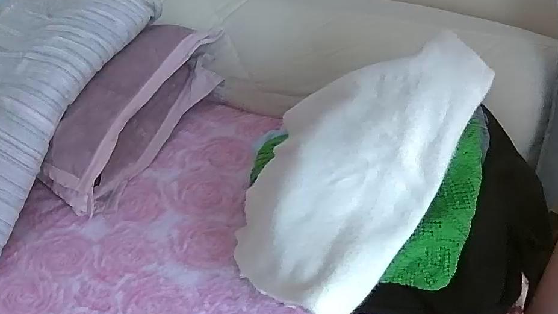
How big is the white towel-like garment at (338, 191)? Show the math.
True span ≈ 39.2 cm
Opposite edges: (279, 300), (415, 54)
Apparent span = √((415 − 279)² + (300 − 54)²) = 281 px
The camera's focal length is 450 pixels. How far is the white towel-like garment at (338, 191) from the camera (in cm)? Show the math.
Depth = focal length × true span ÷ apparent span = 450 × 39.2 ÷ 281 = 62.8 cm
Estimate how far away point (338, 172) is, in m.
0.621
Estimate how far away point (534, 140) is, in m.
0.834
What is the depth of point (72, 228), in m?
0.789
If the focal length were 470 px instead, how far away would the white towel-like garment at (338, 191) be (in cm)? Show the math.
Depth = focal length × true span ÷ apparent span = 470 × 39.2 ÷ 281 = 65.6 cm
